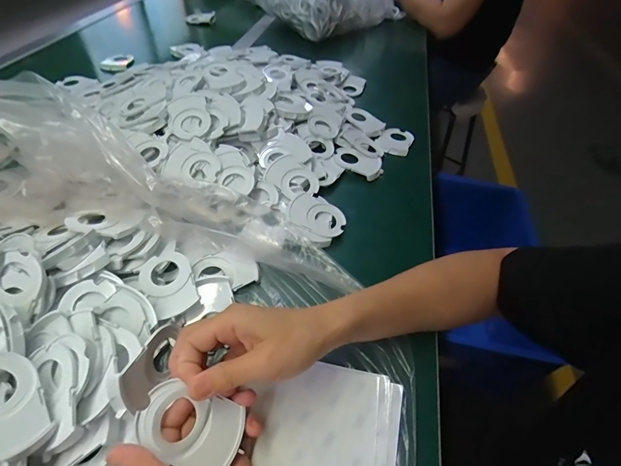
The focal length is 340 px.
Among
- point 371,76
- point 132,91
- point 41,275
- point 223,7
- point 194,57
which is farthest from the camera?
point 223,7

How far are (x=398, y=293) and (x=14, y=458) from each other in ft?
1.012

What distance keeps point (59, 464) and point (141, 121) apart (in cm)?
40.5

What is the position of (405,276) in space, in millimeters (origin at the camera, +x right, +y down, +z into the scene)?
(95, 43, 341)

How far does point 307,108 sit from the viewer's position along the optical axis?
1.882ft

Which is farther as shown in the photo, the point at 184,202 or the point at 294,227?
the point at 294,227

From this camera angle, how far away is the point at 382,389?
313 mm

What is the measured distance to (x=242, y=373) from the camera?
249 millimetres

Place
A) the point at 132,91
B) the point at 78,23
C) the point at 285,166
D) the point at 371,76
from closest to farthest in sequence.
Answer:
1. the point at 285,166
2. the point at 132,91
3. the point at 371,76
4. the point at 78,23

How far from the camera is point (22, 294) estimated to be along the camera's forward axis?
310 millimetres

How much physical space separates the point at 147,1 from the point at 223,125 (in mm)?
2327

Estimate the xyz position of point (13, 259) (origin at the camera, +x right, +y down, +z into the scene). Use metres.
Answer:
(-0.272, 0.024, 0.312)

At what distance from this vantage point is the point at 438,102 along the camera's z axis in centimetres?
130.1

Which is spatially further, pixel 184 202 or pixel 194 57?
pixel 194 57

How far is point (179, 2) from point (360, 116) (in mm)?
2188

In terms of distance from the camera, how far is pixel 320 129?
558 millimetres

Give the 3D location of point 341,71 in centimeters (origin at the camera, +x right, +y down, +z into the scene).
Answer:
(6.5, -34.0, 71.7)

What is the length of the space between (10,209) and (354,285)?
388mm

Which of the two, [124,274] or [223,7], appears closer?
[124,274]

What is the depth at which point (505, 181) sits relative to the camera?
5.824ft

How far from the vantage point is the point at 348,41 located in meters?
0.936

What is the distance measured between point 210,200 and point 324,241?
14.9 cm

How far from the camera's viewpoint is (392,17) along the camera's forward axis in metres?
1.058
